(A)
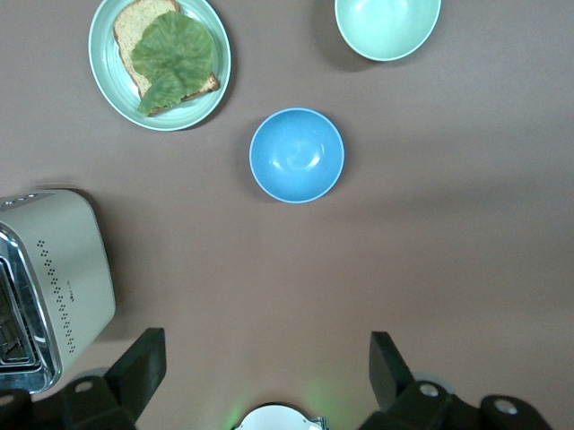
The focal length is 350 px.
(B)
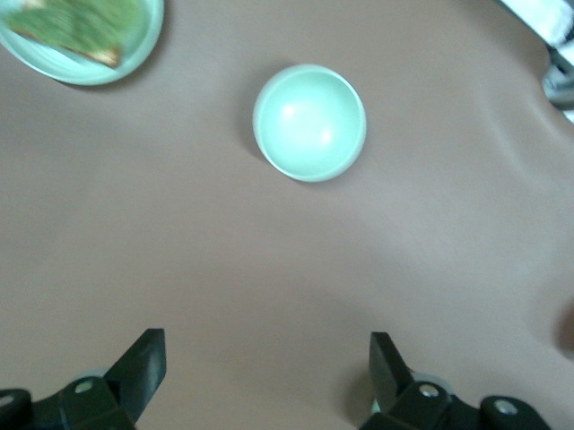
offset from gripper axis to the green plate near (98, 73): left: 22.8 cm / up: 21.9 cm
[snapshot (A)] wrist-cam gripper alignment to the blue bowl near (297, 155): right: 2.1 cm / up: 12.7 cm
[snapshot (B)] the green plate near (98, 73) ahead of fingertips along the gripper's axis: 28.5 cm
